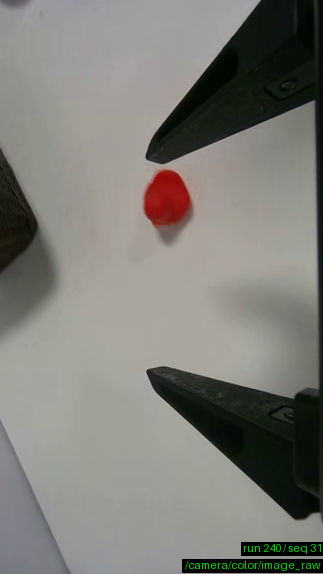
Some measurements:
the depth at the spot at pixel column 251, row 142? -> 25.8 centimetres.
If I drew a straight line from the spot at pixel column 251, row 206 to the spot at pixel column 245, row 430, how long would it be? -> 23.3 centimetres.
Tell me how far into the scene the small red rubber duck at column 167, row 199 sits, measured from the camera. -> 26.5 centimetres.
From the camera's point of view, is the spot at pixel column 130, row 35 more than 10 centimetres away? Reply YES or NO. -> YES.
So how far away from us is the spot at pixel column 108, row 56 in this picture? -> 30.0 centimetres.
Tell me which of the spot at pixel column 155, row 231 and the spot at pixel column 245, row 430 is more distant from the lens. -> The spot at pixel column 155, row 231.
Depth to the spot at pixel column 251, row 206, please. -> 26.7 centimetres.
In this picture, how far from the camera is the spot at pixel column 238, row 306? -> 28.5 centimetres.
